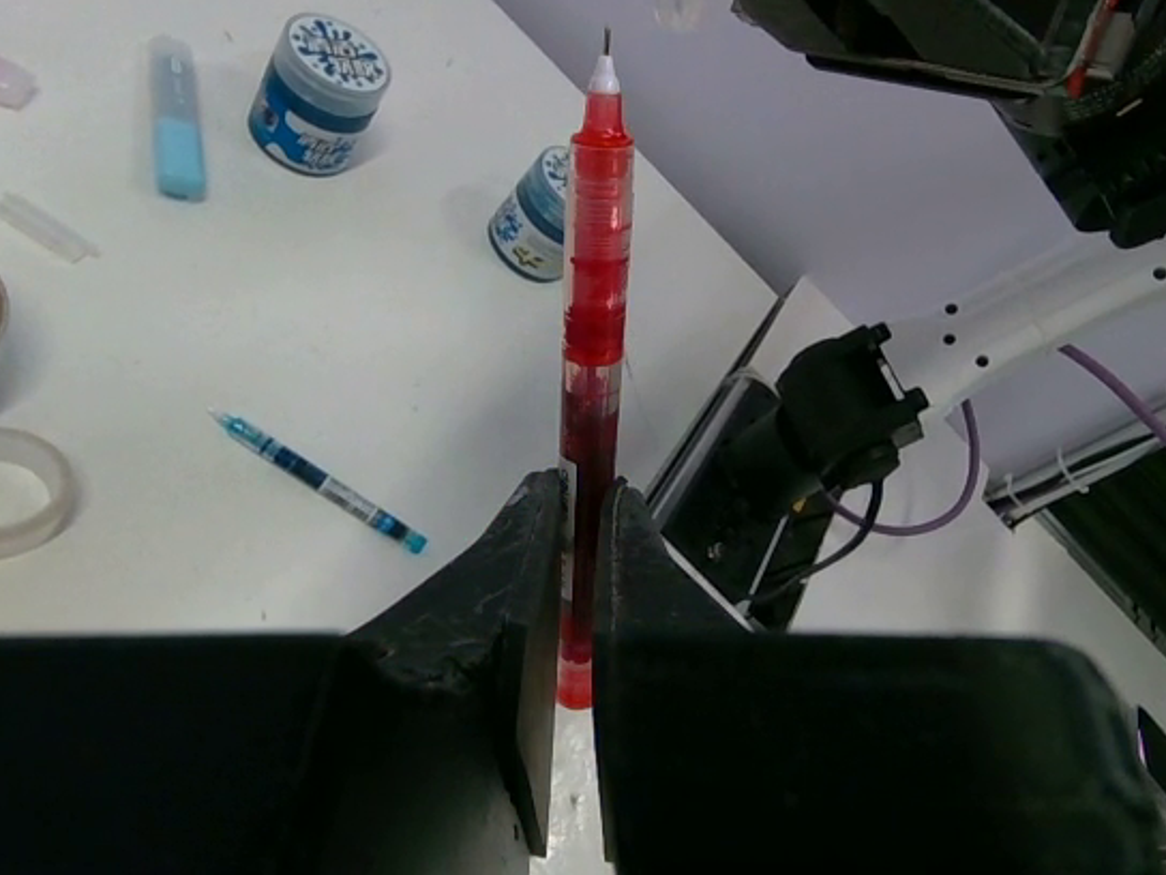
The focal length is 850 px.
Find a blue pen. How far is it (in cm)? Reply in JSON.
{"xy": [266, 447], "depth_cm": 40.7}
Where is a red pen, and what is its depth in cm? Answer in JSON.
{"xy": [601, 151], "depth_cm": 11.4}
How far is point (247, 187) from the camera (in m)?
0.485
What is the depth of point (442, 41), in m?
0.679
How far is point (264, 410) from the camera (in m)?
0.420
